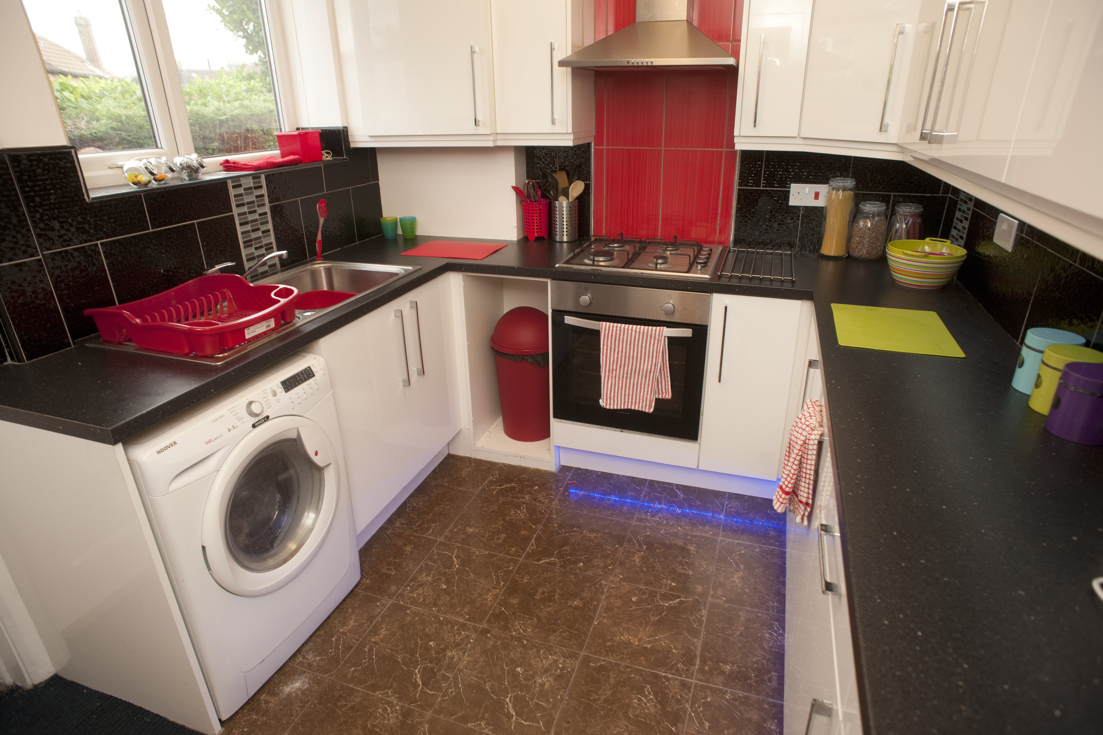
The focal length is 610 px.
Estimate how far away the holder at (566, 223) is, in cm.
285.0
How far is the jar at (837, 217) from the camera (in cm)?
246.5
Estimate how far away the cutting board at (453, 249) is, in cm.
267.5
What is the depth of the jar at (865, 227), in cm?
238.8
